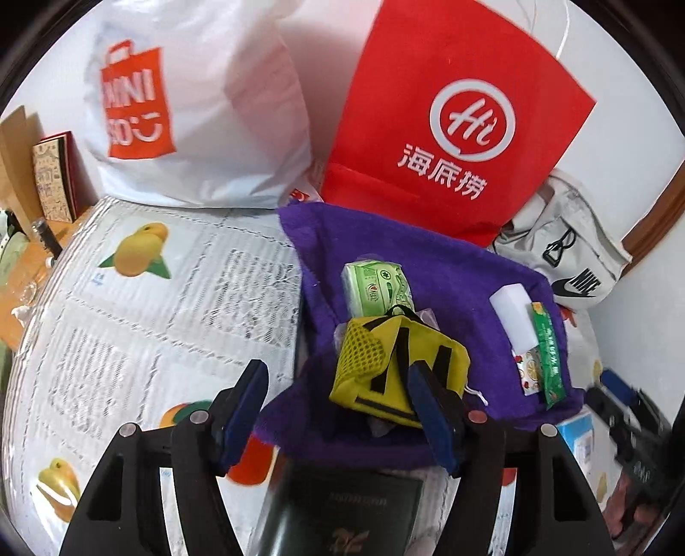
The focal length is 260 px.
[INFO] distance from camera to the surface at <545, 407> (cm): 21.2
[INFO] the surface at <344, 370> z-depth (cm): 15.2
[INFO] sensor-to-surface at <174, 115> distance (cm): 11.8
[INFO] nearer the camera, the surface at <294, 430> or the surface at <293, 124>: surface at <294, 430>
